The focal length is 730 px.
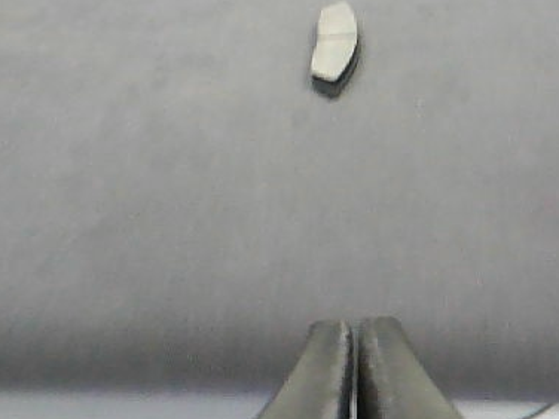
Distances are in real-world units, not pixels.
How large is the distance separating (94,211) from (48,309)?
75 millimetres

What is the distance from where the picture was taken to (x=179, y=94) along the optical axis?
1.937ft

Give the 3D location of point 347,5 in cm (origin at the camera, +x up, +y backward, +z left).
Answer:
(17.3, -61.5, -5.7)

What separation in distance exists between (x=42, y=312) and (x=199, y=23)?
29.4 centimetres

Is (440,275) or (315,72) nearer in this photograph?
(440,275)

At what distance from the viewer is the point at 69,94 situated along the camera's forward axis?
612 millimetres

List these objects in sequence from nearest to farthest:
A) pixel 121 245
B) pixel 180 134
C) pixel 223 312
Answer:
pixel 223 312
pixel 121 245
pixel 180 134

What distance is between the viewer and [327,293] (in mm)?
449

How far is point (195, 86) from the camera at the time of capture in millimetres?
593

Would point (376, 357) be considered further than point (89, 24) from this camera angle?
No

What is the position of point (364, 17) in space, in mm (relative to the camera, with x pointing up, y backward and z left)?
(165, -621, -73)

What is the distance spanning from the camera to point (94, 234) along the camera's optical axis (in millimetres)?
509

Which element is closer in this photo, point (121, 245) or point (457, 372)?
point (457, 372)

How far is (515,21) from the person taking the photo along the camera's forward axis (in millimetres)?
586

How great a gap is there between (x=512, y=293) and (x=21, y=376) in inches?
11.89

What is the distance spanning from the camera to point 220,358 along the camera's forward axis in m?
0.45

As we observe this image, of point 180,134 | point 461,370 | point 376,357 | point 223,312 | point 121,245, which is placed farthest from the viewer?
point 180,134

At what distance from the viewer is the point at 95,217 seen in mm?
519

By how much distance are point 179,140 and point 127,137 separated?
4.1cm

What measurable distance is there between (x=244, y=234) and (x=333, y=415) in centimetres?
40.2

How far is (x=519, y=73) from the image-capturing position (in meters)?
0.54

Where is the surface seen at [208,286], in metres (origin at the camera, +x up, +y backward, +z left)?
(-0.048, -0.469, 0.044)

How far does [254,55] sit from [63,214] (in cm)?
20.0
